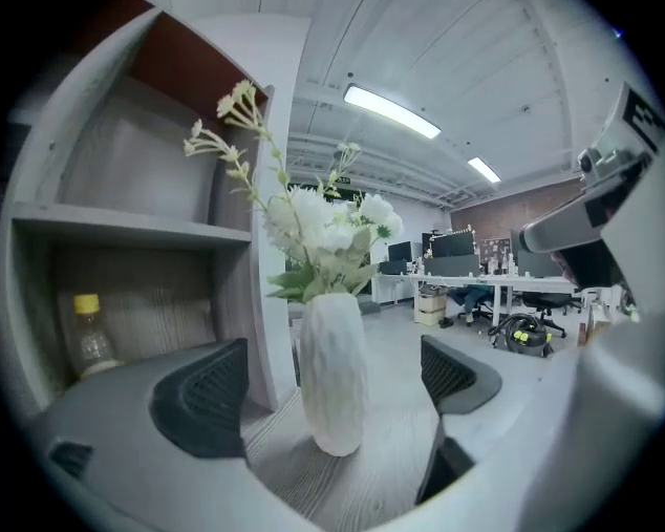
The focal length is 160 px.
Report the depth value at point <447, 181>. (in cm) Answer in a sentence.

Relative to the camera, point <447, 181> sits at a depth of 286.7 centimeters.

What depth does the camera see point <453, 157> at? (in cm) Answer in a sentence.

Point <453, 157> appears at a camera distance of 198.5 centimeters.

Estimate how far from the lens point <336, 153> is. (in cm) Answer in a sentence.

The camera sees point <336, 153> at a depth of 196.0 centimeters.

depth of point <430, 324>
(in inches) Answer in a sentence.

In this image, the depth of point <430, 324> is roughly 82.0 inches.

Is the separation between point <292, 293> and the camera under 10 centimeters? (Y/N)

N

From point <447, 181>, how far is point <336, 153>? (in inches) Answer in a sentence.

The distance of point <447, 181> from point <336, 153> is about 108.5 inches.

